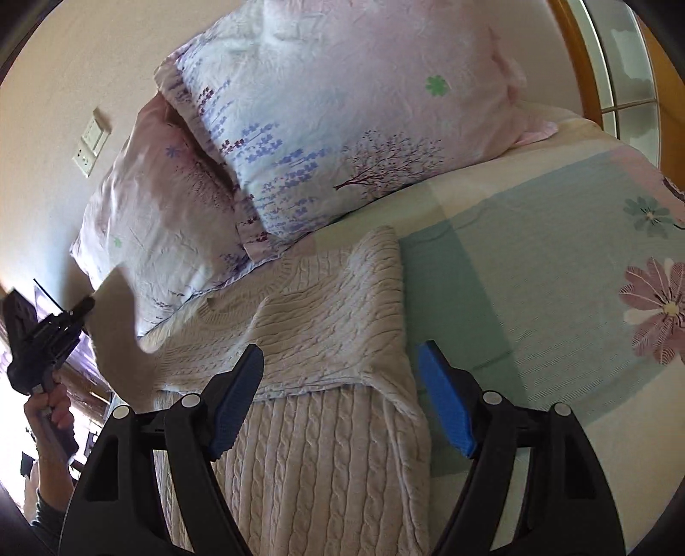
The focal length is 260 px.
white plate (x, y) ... not visible
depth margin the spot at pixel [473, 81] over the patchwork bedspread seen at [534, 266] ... 0.043m
